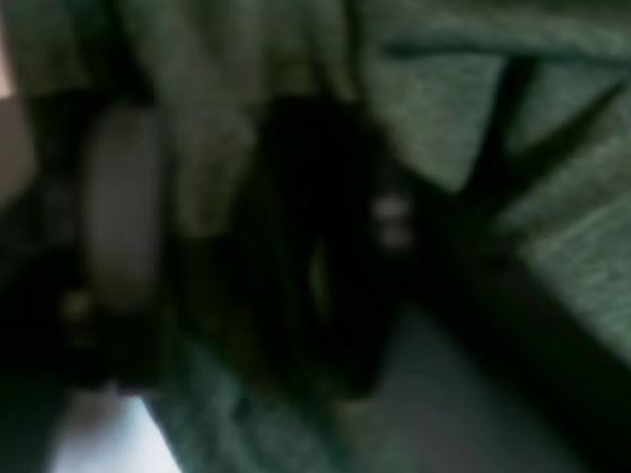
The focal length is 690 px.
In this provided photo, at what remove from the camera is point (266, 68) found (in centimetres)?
9.4

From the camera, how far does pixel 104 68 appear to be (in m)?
0.090

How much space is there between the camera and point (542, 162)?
0.109 meters

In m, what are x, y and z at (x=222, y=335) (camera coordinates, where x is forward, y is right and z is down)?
(0.104, -0.014, 0.015)

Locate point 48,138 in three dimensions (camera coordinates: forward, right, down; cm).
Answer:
(8.9, -3.6, -1.3)

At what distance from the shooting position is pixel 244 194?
0.320 feet

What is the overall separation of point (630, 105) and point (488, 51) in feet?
0.082

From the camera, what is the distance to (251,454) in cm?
11.1

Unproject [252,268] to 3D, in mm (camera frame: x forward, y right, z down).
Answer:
(101, -10, 5)

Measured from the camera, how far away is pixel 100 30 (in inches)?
3.49

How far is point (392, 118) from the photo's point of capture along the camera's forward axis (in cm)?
10.1

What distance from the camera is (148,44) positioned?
8.9 cm

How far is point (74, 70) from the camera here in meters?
0.089
